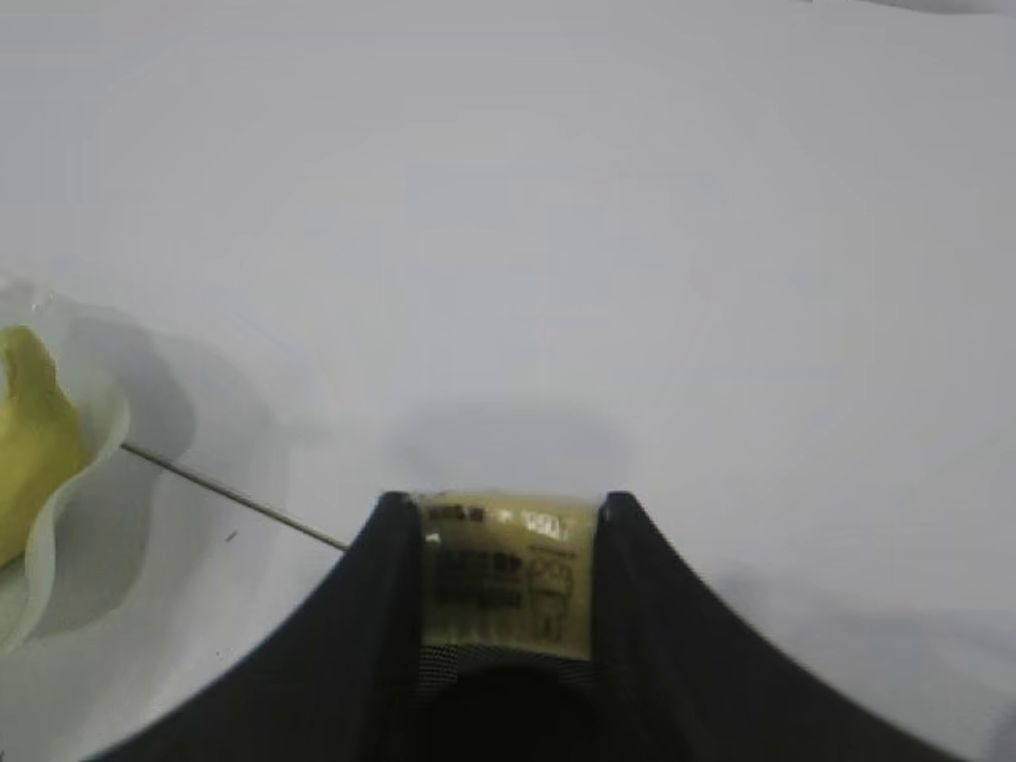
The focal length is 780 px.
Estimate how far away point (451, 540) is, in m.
0.114
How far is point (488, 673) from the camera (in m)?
0.249
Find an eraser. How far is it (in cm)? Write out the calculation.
Location: (505, 580)
Edges: (499, 646), (506, 495)
Size in the image = √((506 − 499)² + (646 − 495)²) = 151 px
True size ≈ 2.2 cm
Distance = focal length × true size / size in the image = 780 × 2.2 / 151 = 11.4 cm
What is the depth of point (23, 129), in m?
0.498
